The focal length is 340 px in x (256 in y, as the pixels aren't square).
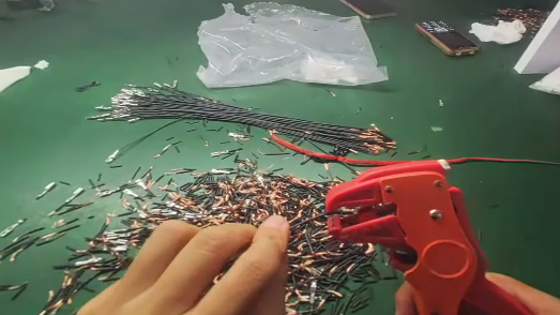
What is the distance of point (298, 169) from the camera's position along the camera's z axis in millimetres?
351

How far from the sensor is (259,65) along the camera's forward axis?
43.8 centimetres

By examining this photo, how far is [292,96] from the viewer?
0.429 m

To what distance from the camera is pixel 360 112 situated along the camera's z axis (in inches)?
15.77

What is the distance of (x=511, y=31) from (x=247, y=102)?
46.4 centimetres

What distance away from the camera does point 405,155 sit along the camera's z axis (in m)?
0.355

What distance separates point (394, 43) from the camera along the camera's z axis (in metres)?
0.504

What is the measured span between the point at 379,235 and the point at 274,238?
54mm

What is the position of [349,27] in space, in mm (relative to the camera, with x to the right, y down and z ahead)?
(113, -285, 510)

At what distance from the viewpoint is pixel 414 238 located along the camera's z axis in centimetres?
18.9

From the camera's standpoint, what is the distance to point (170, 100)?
425 millimetres

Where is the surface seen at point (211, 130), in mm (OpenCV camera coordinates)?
(-76, -41, 393)

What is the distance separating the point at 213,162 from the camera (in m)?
0.364

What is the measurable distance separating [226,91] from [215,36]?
11.5cm

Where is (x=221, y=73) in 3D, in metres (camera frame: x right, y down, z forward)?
(-0.079, -0.142, 0.430)
